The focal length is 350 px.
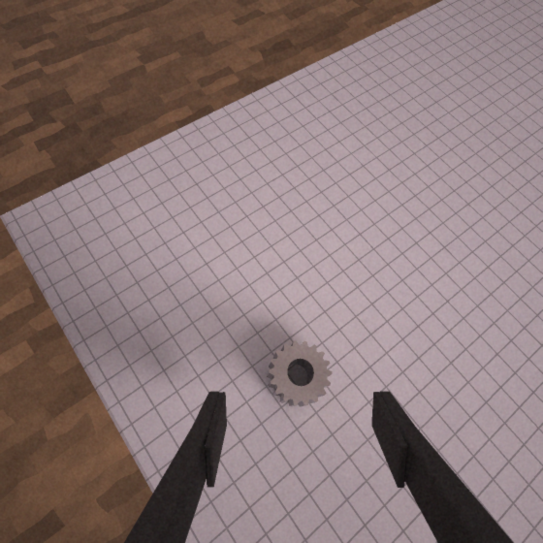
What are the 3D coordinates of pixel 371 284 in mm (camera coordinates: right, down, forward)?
(59, 8, 208)

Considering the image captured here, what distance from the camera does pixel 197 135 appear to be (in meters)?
0.242

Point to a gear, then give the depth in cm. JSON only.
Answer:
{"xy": [311, 368], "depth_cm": 17.2}

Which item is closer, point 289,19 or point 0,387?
point 0,387

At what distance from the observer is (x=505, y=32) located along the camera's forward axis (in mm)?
307

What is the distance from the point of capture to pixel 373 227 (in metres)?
0.223

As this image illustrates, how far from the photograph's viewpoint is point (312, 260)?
0.694 feet

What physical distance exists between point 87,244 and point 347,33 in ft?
5.919

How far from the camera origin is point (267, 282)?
204 millimetres

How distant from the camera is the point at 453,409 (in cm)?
18.4

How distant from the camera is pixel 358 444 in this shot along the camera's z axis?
0.175m

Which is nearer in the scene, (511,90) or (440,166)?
(440,166)

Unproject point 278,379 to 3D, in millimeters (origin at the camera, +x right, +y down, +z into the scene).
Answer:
(3, 51, 165)

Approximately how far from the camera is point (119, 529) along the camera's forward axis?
0.846 meters

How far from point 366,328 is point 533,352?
9.6 cm

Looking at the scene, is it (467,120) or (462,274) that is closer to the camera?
(462,274)

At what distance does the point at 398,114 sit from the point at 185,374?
23.2 centimetres

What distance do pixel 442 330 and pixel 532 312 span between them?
0.190ft
